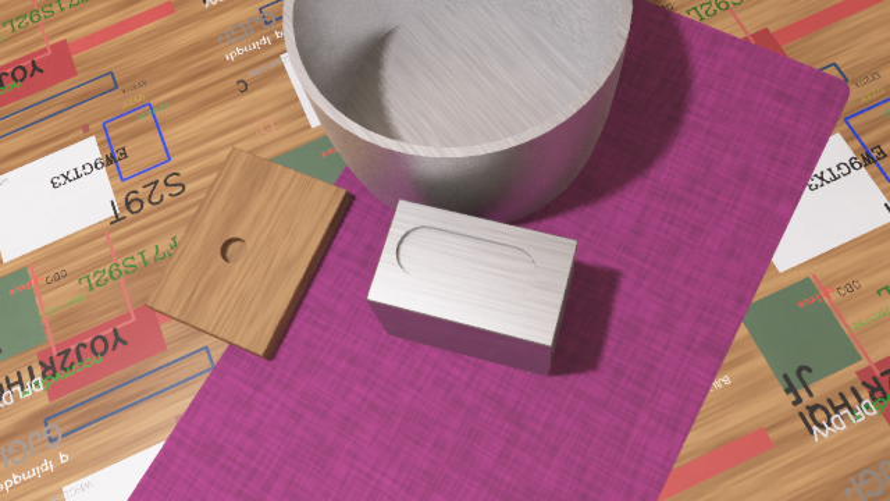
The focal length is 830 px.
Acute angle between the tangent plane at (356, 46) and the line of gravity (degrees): 7
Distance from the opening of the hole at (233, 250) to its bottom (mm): 6
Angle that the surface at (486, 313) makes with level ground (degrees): 0
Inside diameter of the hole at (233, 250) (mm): 14
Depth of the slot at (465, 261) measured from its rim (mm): 3
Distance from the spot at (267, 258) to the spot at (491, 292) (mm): 127
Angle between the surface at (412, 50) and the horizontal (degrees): 0
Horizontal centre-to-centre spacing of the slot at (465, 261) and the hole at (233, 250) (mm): 123
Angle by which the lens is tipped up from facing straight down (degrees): 21
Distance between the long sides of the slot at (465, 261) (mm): 24
